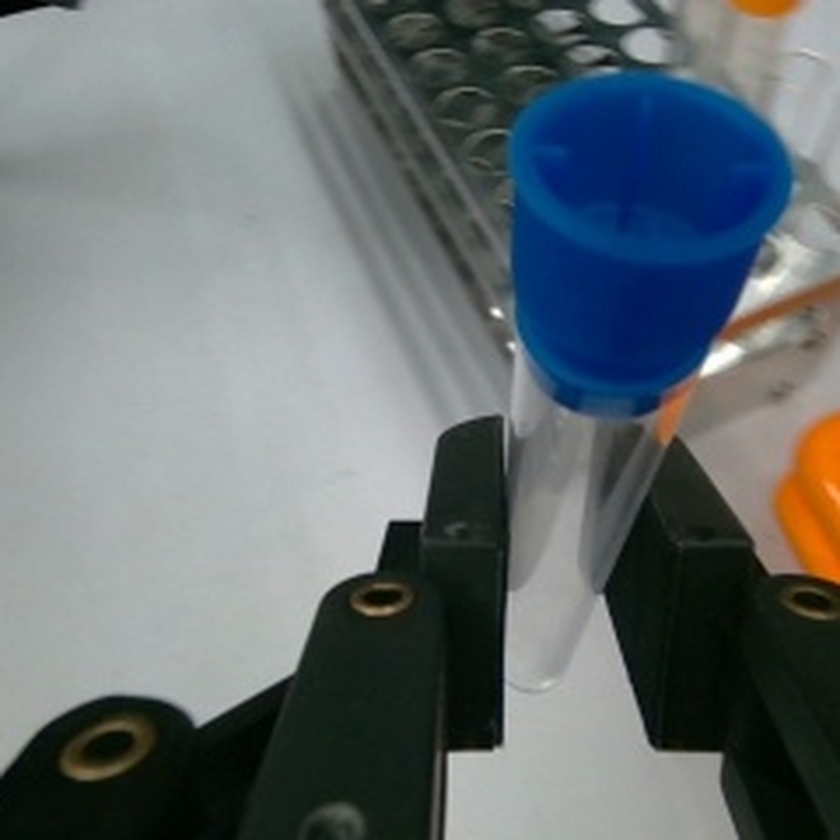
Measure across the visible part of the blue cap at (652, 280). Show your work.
Actual size ≈ 2.2 cm
Endpoints: (652, 75), (652, 407)
Apparent size = 407 - 75 = 332 px
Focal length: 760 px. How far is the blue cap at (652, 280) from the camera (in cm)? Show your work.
Distance = focal length × actual size / apparent size = 760 × 2.2 / 332 = 5.0 cm
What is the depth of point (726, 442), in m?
0.27
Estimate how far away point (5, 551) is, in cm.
26.1
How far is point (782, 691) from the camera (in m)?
0.06
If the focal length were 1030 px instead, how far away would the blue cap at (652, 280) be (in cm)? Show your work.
Distance = focal length × actual size / apparent size = 1030 × 2.2 / 332 = 6.8 cm
